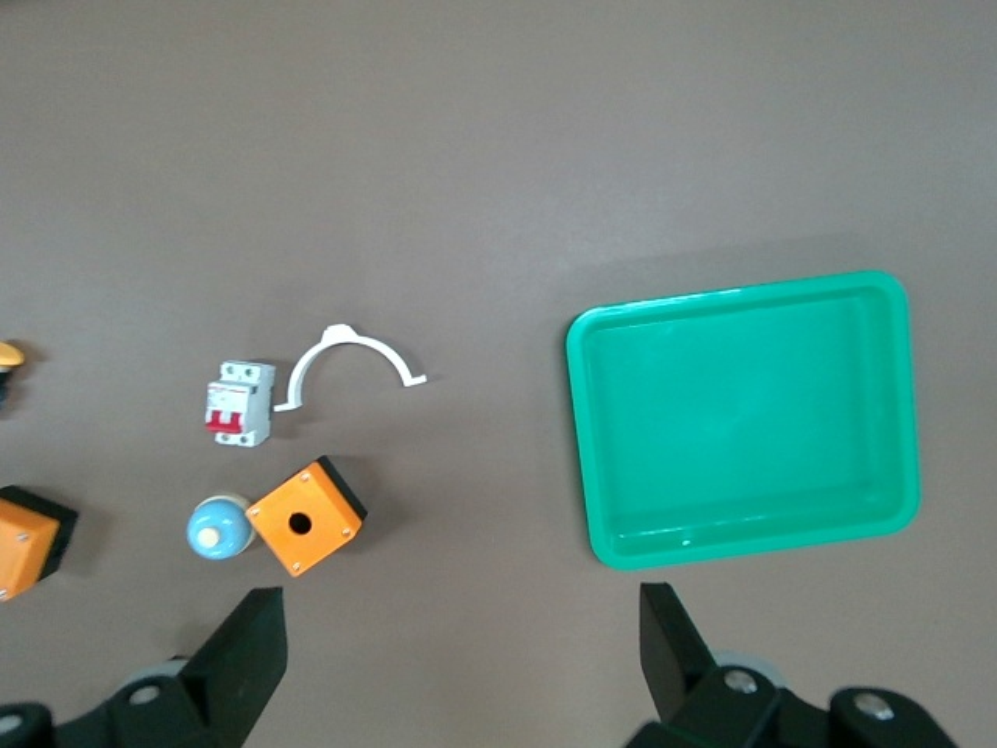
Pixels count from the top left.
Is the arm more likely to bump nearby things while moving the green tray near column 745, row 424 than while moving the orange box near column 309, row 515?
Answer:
Yes.
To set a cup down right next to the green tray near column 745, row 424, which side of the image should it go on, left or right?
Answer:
Right.
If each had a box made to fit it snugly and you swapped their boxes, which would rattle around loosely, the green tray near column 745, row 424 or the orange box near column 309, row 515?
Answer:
The orange box.
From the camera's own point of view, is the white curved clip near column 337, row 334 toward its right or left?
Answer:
Left.
